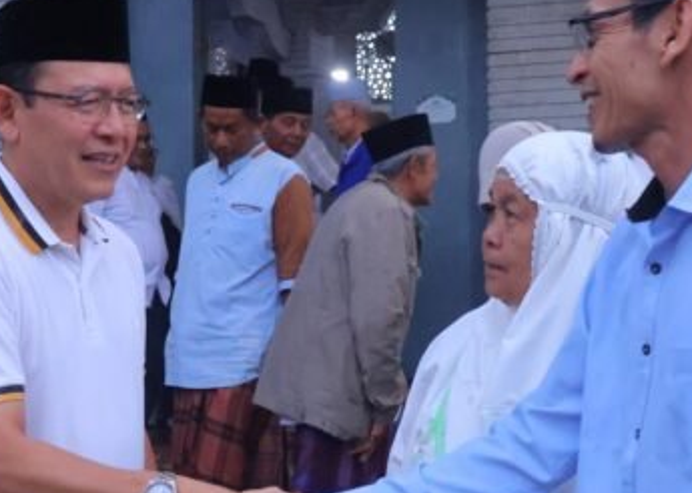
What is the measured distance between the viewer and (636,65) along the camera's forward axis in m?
1.78

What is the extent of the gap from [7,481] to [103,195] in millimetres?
558

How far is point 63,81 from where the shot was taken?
225cm

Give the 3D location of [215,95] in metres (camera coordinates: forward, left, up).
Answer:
(5.39, 0.53, 0.62)

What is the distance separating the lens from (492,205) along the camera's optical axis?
2857 millimetres

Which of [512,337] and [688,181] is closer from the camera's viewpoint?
[688,181]

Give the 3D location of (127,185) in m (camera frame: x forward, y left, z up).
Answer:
(6.55, 1.09, 0.30)

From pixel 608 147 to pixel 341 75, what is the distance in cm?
1084

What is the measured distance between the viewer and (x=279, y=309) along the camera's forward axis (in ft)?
17.2

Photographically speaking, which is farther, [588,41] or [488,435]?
[488,435]

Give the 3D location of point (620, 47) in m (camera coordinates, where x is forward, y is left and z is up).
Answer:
(1.80, -0.36, 0.26)

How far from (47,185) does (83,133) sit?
0.36ft

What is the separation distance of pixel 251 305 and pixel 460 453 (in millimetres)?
2991

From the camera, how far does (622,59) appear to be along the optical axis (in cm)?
179

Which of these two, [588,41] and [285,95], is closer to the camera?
[588,41]

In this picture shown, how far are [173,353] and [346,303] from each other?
3.29 ft

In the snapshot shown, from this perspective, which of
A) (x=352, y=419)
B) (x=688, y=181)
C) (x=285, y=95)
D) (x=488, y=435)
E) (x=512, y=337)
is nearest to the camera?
(x=688, y=181)

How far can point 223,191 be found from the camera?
17.3ft

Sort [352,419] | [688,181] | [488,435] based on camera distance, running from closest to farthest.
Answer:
[688,181], [488,435], [352,419]

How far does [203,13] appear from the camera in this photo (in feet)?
26.7

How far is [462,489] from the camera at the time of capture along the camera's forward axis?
217cm

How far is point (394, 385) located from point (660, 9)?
294 centimetres

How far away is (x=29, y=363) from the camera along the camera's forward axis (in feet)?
7.09
